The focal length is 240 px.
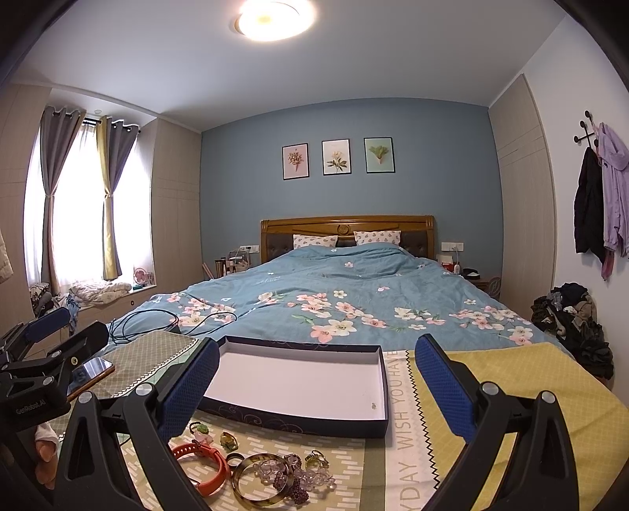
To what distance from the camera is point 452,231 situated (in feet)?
7.130

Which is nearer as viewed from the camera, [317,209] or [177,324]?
[177,324]

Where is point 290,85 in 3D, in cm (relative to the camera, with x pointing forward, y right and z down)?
(188.7, -25.4, -187.2)

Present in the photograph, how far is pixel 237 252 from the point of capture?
2.775 metres

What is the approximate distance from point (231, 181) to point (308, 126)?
113.2 cm

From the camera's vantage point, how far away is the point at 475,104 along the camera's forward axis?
1.808 m

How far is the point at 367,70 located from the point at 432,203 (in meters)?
1.470

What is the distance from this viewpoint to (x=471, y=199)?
2056 millimetres

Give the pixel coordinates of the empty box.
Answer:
(299,383)

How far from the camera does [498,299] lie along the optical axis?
210.5 cm

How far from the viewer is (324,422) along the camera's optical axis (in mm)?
226

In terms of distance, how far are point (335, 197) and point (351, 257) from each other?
0.766 meters

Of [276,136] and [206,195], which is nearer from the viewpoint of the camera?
[276,136]

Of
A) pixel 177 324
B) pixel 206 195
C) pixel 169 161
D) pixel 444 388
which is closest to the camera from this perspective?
pixel 444 388

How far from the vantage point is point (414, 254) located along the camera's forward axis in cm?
216.9

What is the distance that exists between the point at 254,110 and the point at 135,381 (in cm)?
296.6

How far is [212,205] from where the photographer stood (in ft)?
9.137

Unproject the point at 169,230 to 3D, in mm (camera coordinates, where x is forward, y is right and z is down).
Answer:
(2346, -1650, -475)
